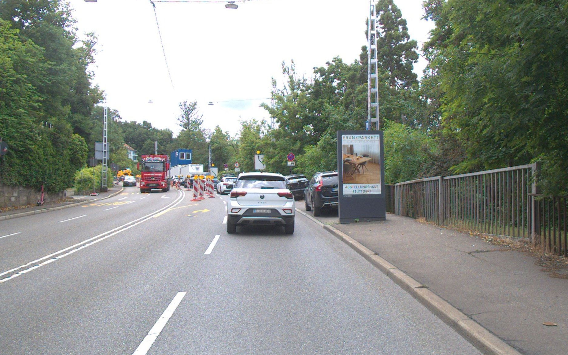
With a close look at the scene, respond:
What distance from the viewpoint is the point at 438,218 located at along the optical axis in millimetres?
13138

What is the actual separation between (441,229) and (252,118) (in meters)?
57.8

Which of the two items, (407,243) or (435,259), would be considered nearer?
(435,259)

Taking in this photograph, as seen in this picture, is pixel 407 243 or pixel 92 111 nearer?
pixel 407 243

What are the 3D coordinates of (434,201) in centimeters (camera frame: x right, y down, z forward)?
(412, 64, 1348)

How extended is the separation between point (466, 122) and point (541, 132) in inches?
245

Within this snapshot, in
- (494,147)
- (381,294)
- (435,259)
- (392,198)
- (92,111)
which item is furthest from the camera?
(92,111)

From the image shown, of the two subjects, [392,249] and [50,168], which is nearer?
[392,249]

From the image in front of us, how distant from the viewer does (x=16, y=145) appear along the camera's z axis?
23.4 m

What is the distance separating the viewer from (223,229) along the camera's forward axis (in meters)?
13.6

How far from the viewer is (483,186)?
1075 centimetres

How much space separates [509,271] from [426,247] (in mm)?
2405

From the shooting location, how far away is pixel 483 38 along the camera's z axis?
300 inches

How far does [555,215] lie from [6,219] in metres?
19.2

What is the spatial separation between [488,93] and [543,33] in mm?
1127

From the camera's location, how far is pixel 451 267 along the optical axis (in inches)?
291

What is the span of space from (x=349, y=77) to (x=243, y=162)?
2841cm

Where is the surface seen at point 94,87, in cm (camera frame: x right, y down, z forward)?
(-2710, -1219, 7089)

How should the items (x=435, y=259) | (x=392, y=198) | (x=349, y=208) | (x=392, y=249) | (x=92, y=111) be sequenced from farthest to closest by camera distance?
(x=92, y=111)
(x=392, y=198)
(x=349, y=208)
(x=392, y=249)
(x=435, y=259)

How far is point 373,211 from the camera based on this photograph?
48.1ft

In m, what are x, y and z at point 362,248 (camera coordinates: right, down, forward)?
(1.57, 1.36, 9.89)

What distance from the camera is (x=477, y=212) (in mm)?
11013

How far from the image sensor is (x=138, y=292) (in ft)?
21.3
